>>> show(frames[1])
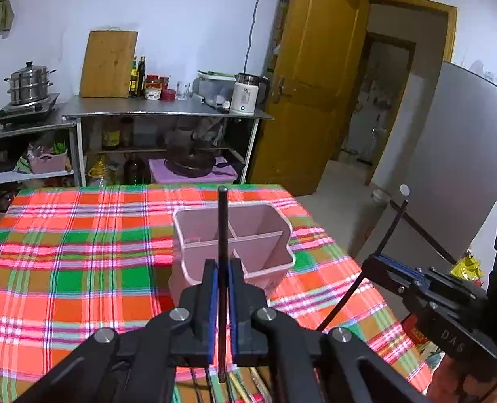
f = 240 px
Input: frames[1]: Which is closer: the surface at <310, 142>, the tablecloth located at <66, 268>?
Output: the tablecloth located at <66, 268>
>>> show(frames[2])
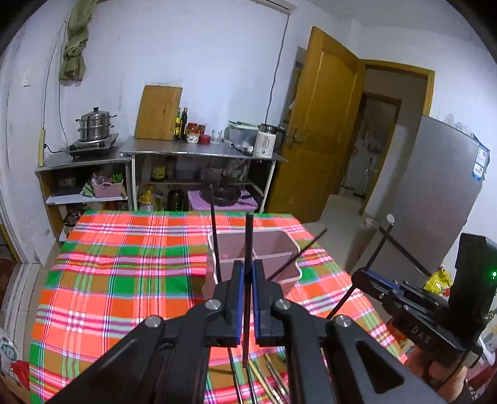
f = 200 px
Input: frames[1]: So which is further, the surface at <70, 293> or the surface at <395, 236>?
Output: The surface at <395, 236>, I'd say.
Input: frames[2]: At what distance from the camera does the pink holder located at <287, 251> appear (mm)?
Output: Maybe 346 mm.
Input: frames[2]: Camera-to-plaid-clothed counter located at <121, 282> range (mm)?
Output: The depth is 305 mm.
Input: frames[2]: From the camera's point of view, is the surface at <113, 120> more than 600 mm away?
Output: Yep
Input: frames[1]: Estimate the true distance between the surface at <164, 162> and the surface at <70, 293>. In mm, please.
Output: ~1299 mm
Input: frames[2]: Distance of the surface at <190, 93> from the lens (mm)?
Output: Estimated at 1360 mm.
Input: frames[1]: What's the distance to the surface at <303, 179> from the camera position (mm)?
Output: 2126 mm or so.
